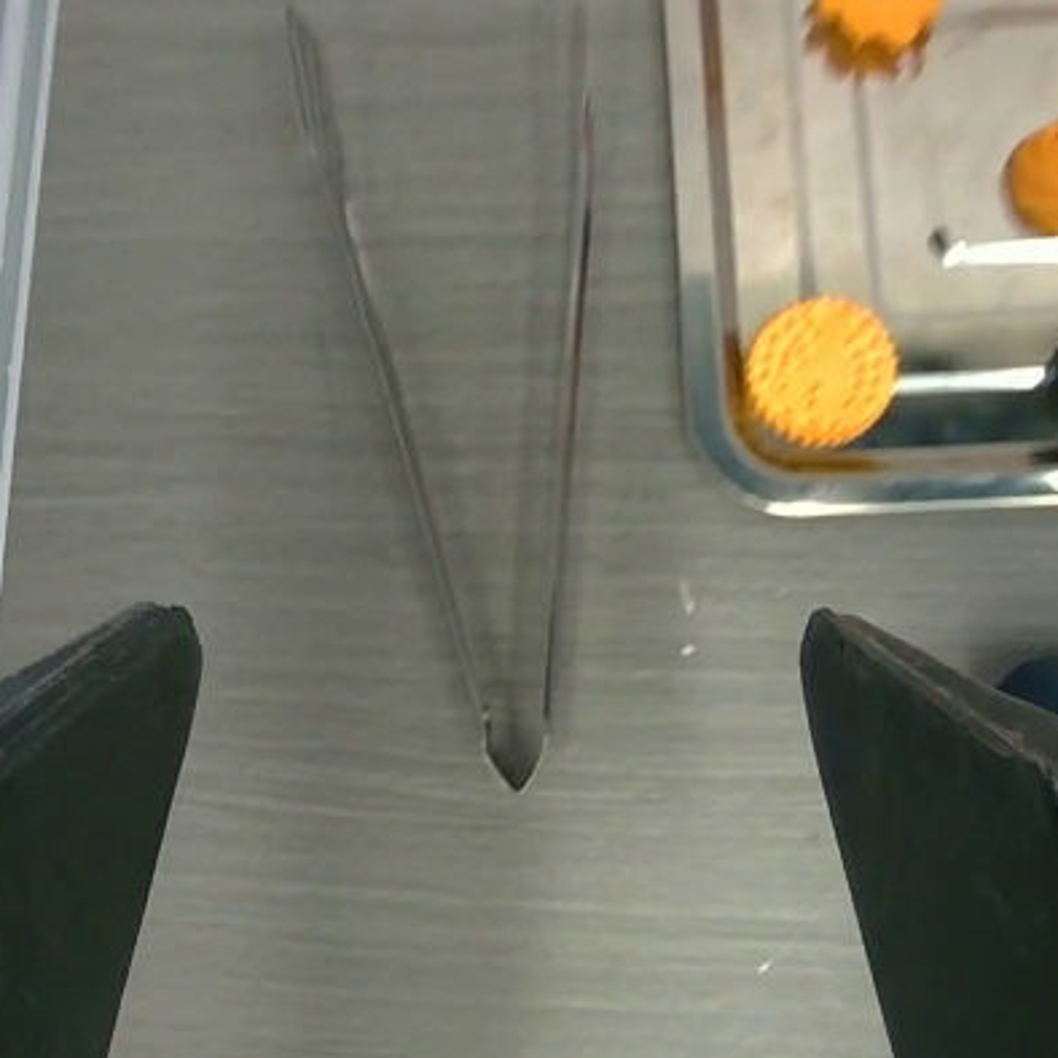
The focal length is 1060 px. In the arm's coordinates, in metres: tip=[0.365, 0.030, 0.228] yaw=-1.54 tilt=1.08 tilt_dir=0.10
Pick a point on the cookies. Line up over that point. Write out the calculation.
Cookies: pixel (820, 374)
Where the gripper would land: (573, 674)
Offset right in the image ≈ 0.082 m
Offset up in the image ≈ 0.096 m
Image right, in the arm's axes = (cos(yaw), sin(yaw)) = (cos(-1.54), sin(-1.54)) = (0.031, -1.000)
Image up, in the arm's axes = (-sin(yaw), cos(yaw)) = (1.000, 0.031)
Move = offset right × image right + offset up × image up = 0.082 × (0.031, -1.000) + 0.096 × (1.000, 0.031) = (0.099, -0.079) m
Target = tip + move = (0.365, 0.030) + (0.099, -0.079) = (0.464, -0.049) m
Distance to move = √(0.099² + (-0.079)²) = 0.127 m
Lined up already (within 0.02 m)? 0.127 ≥ 0.02, so no
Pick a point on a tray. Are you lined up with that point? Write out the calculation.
Tray: pixel (694, 173)
Where the gripper would land: (573, 674)
Offset right in the image ≈ 0.043 m
Offset up in the image ≈ 0.169 m
Image right, in the arm's axes = (cos(yaw), sin(yaw)) = (cos(-1.54), sin(-1.54)) = (0.031, -1.000)
Image up, in the arm's axes = (-sin(yaw), cos(yaw)) = (1.000, 0.031)
Move = offset right × image right + offset up × image up = 0.043 × (0.031, -1.000) + 0.169 × (1.000, 0.031) = (0.170, -0.038) m
Target = tip + move = (0.365, 0.030) + (0.170, -0.038) = (0.535, -0.008) m
Distance to move = √(0.170² + (-0.038)²) = 0.174 m
Lined up (within 0.02 m)? 0.174 ≥ 0.02, so no
